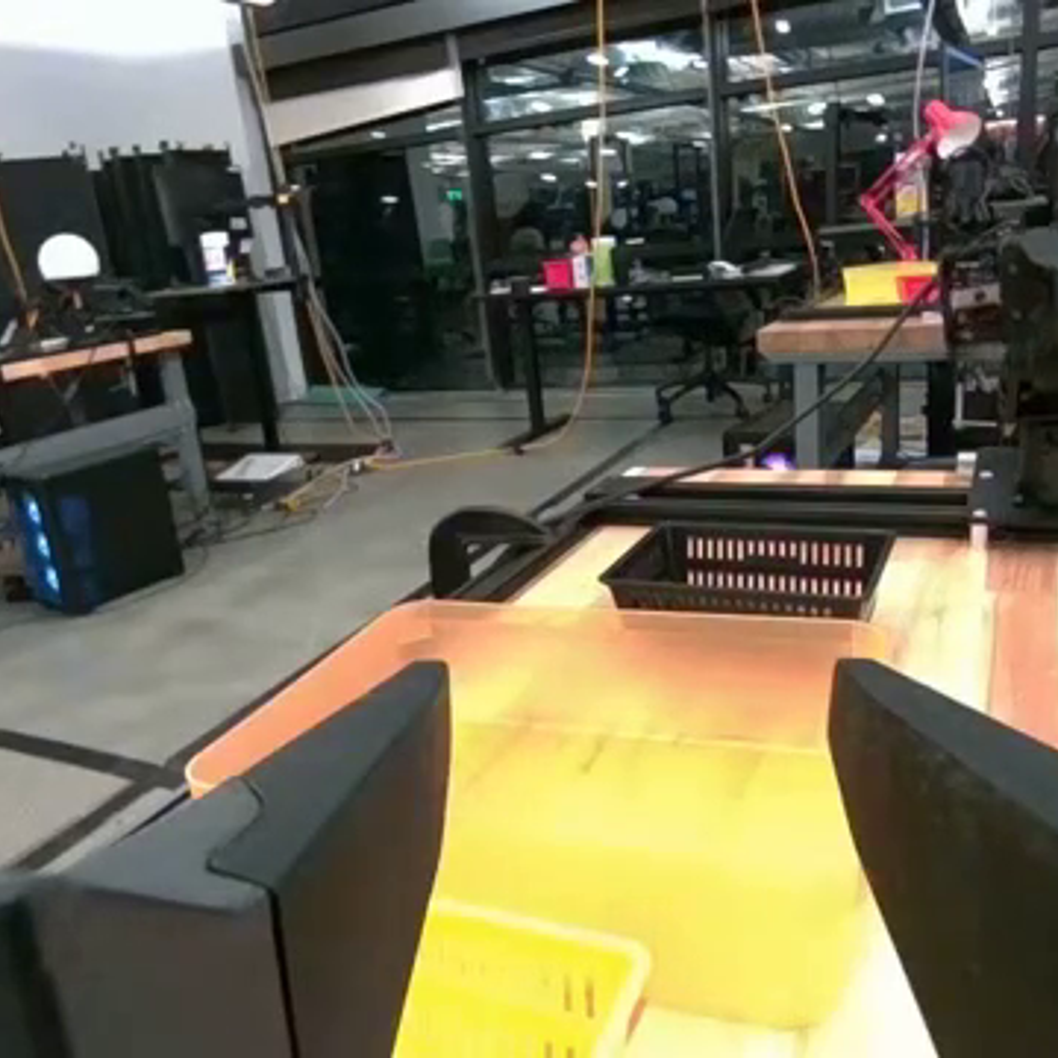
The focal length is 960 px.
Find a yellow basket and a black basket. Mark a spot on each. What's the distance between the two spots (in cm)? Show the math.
Yellow basket: pixel (527, 985), depth ≈ 28.2 cm
Black basket: pixel (768, 556), depth ≈ 68.1 cm
Offset across the image ≈ 19.8 cm
Depth offset = 68.1 - 28.2 = 39.9 cm
Total distance = sqrt(offset across the image^2 + depth offset^2) = sqrt(19.8^2 + 39.9^2) = 44.5 cm
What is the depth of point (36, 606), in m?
3.16
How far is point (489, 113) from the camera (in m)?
4.88
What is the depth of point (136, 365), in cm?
348.5
